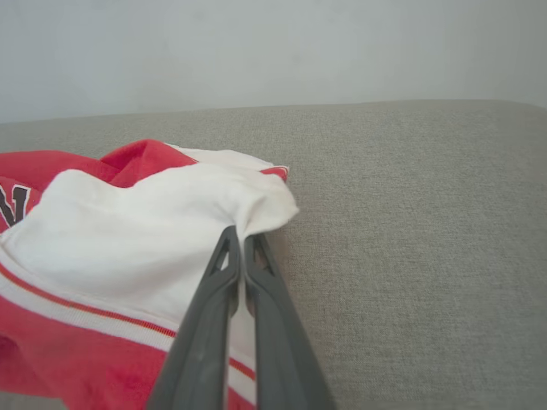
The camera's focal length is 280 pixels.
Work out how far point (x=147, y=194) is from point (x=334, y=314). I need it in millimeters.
around 125 millimeters

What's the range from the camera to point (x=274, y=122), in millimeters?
around 326 millimeters

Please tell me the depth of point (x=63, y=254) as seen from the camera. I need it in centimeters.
around 12.5 centimeters

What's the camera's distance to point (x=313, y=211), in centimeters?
around 21.5 centimeters

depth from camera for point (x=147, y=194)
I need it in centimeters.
around 14.0 centimeters

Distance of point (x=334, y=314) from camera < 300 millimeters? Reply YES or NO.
YES

